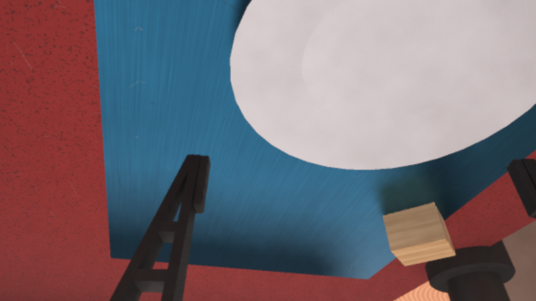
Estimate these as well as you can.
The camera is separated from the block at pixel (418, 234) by 31.9 cm.
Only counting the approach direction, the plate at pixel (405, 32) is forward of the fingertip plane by 9.7 cm.
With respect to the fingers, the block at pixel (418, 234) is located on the right.
